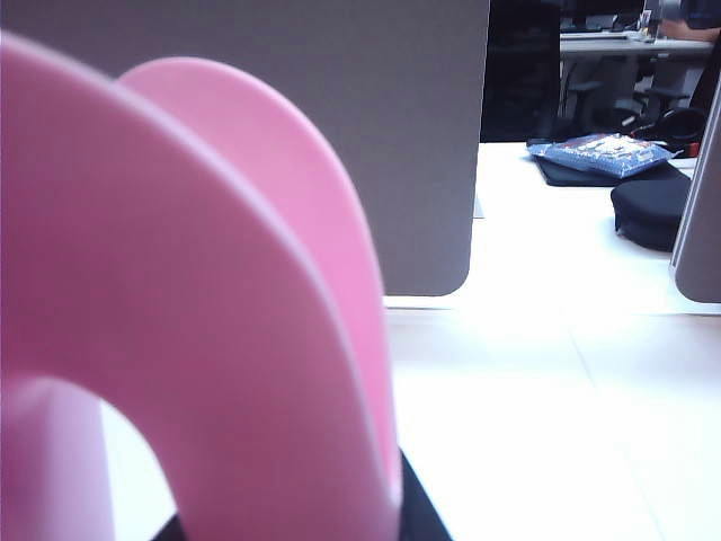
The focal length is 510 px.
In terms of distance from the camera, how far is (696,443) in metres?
0.385

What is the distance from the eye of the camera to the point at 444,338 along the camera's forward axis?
51.7 centimetres

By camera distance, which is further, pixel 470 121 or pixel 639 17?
pixel 639 17

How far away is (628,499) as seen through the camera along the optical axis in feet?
1.129

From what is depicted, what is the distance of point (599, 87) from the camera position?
2.463m

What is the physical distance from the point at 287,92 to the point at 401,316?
0.255 metres

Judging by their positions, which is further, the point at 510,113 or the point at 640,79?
the point at 640,79

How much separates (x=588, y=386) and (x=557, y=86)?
2245 mm

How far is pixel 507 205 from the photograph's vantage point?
2.761 feet

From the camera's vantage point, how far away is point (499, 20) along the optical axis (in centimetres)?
232.8

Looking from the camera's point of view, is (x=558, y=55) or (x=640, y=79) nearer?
(x=558, y=55)

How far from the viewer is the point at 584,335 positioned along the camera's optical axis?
0.515 metres

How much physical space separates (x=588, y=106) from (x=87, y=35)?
275.8 cm

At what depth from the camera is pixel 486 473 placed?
36.8 centimetres

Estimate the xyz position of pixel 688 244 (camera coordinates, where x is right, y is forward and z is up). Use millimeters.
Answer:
(309, 494, 24)

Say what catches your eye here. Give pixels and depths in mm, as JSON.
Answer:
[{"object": "black bag", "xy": [653, 202], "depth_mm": 677}]

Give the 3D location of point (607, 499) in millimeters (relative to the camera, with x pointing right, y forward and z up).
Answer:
(161, 345, -155)

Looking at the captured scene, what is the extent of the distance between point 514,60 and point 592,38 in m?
1.297
